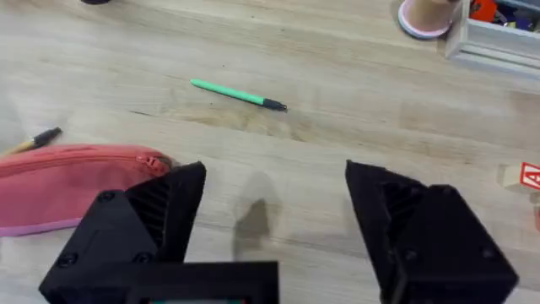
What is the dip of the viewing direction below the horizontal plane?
about 73°
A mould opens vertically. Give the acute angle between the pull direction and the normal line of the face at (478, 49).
about 40°
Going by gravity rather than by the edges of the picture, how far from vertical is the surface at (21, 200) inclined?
about 27°
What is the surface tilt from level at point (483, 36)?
about 69°
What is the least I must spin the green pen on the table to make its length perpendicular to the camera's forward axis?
about 19°
